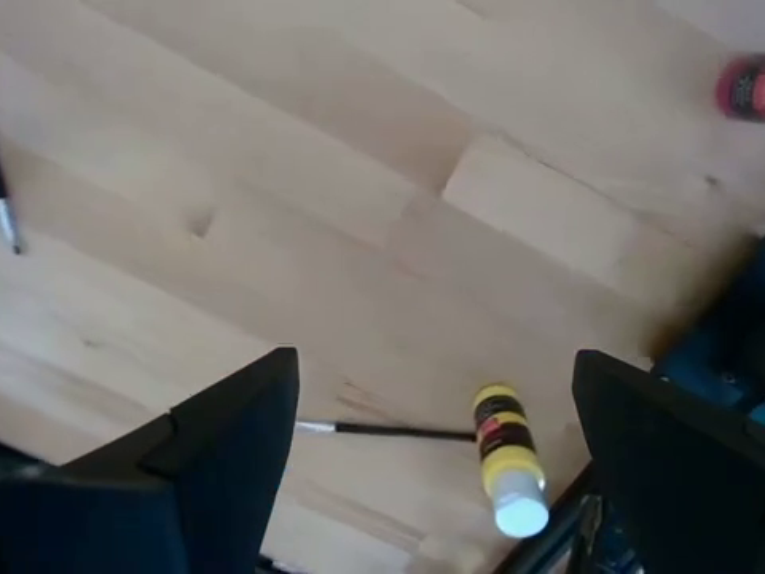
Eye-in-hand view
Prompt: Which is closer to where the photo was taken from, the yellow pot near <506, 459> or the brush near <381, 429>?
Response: the yellow pot

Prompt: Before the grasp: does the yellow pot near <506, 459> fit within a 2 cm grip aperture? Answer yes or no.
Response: no

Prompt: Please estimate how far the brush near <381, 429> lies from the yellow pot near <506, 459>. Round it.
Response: roughly 11 cm

